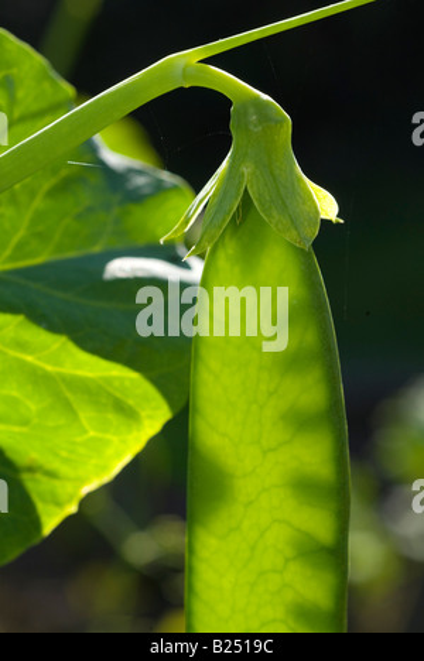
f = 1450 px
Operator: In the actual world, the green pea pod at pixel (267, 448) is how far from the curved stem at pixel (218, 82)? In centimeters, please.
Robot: 3.8
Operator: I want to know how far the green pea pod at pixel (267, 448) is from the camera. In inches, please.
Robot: 5.9
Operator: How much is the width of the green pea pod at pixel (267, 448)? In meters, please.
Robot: 0.016
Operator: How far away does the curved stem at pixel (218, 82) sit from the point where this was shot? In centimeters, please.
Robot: 13.9
